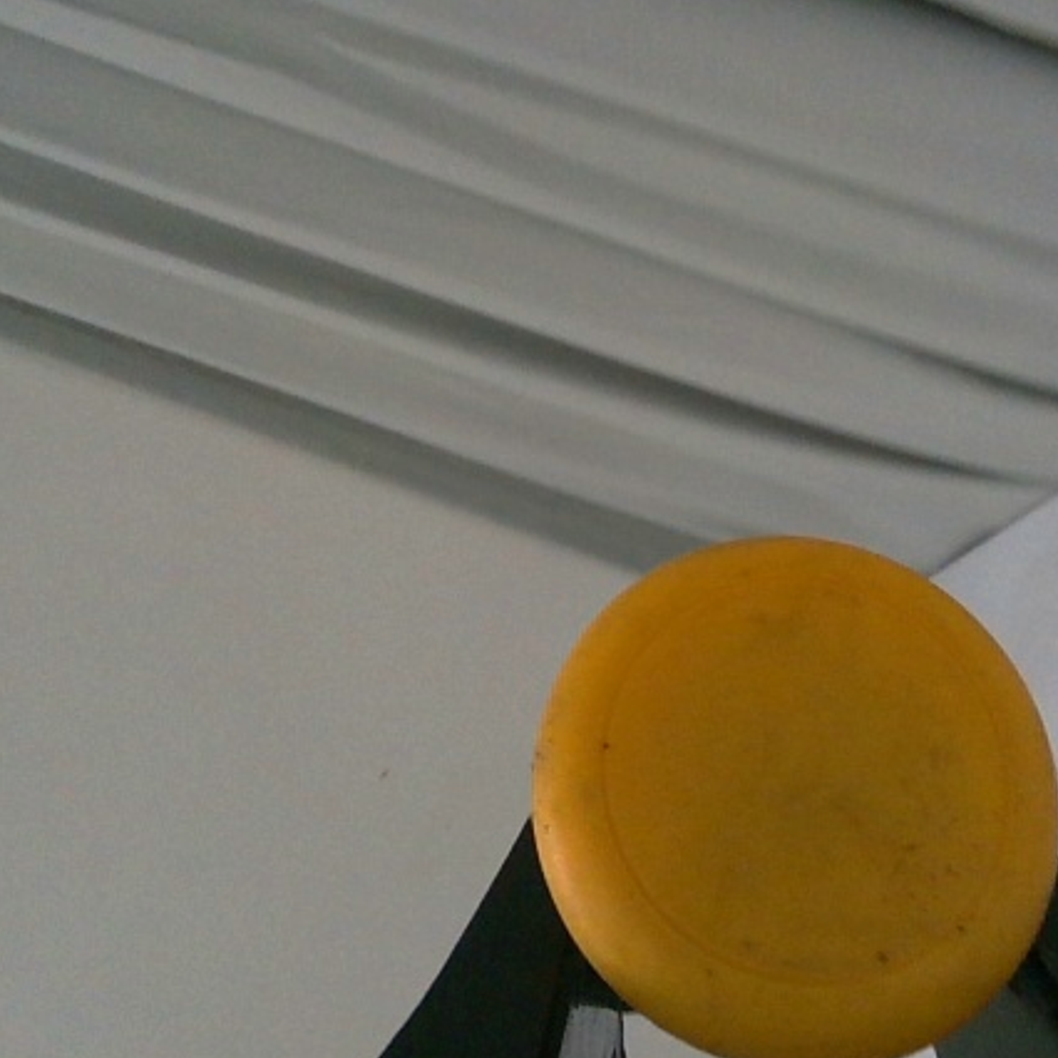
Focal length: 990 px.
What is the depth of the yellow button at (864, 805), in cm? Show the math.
Physical span: about 3.6 cm
Edge pixels: (535, 805), (1056, 805)
Apparent span = 1056 - 535 = 521 px
Distance = focal length * physical span / apparent span = 990 * 3.6 / 521 = 6.8 cm
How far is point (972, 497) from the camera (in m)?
0.73
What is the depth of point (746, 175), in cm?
48.0
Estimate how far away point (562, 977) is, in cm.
7.2
